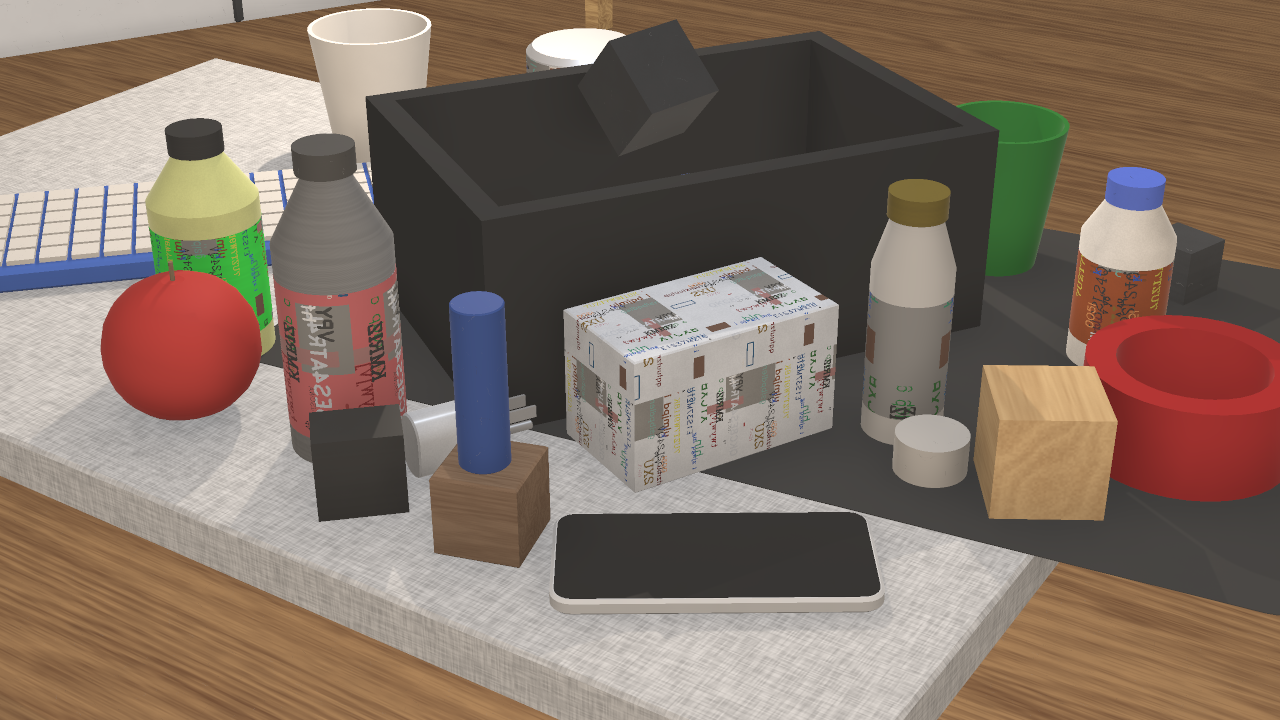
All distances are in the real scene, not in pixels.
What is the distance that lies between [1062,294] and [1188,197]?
6.738ft

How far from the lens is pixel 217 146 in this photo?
928mm

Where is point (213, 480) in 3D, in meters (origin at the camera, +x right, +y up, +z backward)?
(-0.211, -0.060, -0.860)

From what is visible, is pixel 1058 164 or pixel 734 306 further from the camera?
pixel 1058 164

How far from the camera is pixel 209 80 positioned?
1.401 meters

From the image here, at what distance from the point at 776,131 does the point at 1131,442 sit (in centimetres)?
36.3

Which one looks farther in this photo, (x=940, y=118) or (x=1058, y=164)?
(x=1058, y=164)

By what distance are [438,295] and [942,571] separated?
0.318 meters

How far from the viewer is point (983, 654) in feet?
2.538

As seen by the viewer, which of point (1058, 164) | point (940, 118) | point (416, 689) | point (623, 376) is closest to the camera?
point (623, 376)

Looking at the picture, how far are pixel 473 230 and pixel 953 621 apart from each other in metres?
0.300

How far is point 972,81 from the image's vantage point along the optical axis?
3.505 m

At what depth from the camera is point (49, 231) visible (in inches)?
42.90

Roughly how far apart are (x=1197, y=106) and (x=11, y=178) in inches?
104.83

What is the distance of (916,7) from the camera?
3964 millimetres

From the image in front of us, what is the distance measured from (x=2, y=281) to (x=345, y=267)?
1.088 feet

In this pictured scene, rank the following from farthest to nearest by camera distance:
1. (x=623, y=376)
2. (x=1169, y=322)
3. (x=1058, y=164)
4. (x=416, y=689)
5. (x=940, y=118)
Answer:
(x=416, y=689)
(x=1058, y=164)
(x=940, y=118)
(x=1169, y=322)
(x=623, y=376)

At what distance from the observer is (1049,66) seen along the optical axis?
3.587 meters

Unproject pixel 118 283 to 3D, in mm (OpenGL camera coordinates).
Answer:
(-319, 47, -1063)

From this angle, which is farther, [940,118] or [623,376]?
[940,118]

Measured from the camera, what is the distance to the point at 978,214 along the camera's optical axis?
3.181 feet

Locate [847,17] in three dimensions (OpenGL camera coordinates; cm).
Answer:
(46.6, 76.9, -389.7)

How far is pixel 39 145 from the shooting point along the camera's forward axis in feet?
4.174
